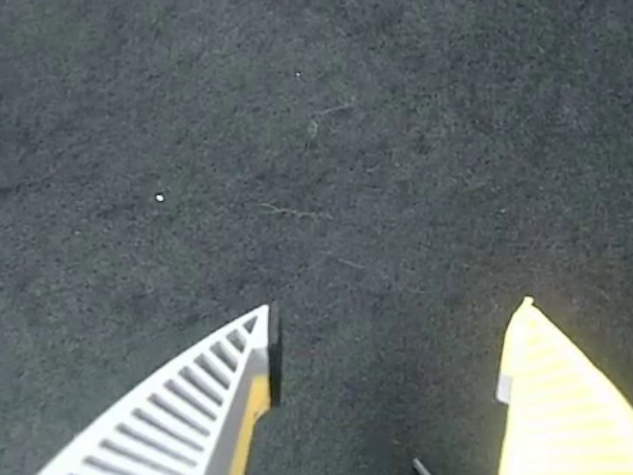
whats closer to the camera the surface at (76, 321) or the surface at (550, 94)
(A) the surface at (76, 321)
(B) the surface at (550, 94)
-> (A)
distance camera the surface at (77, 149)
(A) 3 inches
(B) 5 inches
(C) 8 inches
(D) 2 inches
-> (C)
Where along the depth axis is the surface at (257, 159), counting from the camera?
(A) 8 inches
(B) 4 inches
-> (A)
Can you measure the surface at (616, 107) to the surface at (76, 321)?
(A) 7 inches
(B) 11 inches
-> (A)
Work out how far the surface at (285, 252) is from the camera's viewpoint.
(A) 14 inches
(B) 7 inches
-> (B)
